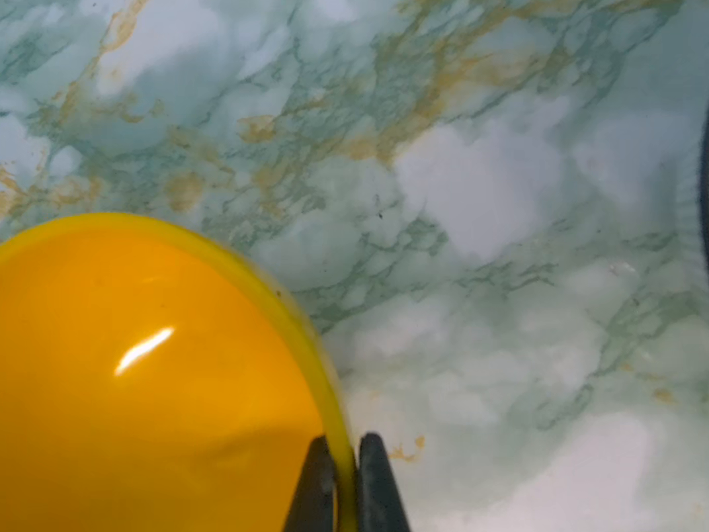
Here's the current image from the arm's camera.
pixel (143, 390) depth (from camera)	5.4 inches.
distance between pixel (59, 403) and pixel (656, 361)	6.6 inches.
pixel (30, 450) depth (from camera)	4.9 inches.
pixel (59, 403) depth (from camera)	5.0 inches.
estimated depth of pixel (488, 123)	5.4 inches.
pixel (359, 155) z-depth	5.7 inches.
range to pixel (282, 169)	5.9 inches.
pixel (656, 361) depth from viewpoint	5.2 inches.
